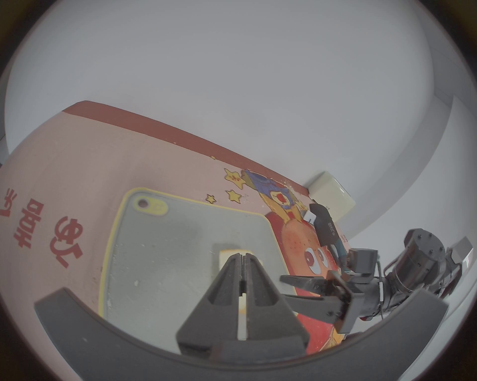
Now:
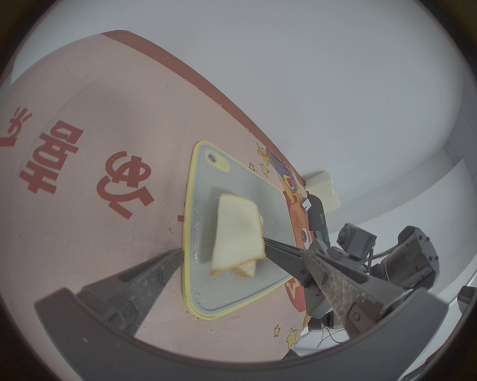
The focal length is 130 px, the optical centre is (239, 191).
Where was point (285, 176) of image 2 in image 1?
[274, 193]
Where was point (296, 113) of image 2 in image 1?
[265, 123]
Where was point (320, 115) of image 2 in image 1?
[292, 114]
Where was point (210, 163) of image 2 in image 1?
[139, 210]
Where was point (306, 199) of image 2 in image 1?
[307, 212]
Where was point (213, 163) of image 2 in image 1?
[144, 208]
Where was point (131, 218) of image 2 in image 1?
[68, 267]
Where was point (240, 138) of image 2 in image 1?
[197, 170]
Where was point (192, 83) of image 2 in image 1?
[142, 132]
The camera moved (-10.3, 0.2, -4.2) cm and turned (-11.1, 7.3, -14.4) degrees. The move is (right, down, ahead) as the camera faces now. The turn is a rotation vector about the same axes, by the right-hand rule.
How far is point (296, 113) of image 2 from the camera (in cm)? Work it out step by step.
In image 1: (265, 123)
Lens distortion: too large to triangulate
Depth by eye ≈ 39.6 cm
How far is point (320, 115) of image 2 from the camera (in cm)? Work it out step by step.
In image 1: (292, 114)
Lens distortion: too large to triangulate
Depth by eye ≈ 39.6 cm
